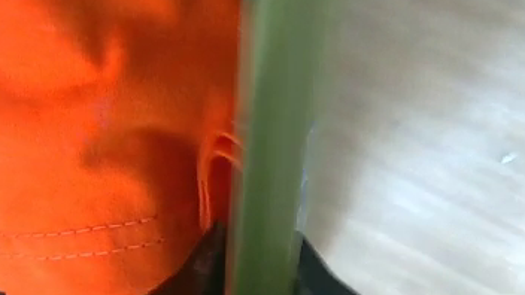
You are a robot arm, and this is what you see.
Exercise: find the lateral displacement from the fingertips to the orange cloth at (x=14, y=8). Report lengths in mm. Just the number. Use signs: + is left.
81
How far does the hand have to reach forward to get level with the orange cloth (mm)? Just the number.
87
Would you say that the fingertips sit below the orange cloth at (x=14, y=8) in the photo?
yes
